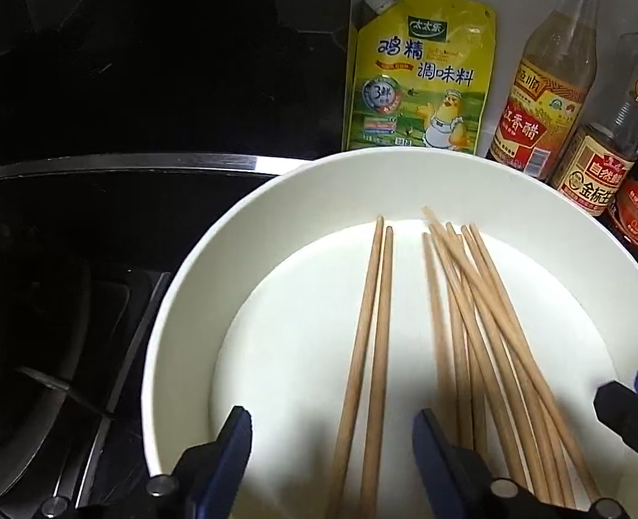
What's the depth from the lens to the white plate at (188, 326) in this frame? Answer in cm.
16.7 cm
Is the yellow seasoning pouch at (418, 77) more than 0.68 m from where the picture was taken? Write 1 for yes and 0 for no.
0
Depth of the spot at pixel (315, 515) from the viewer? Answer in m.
0.144 m
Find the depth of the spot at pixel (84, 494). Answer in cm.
16.0 cm
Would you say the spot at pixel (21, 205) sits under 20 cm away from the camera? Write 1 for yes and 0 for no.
0
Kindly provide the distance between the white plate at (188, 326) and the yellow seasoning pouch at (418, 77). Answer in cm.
28.8 cm
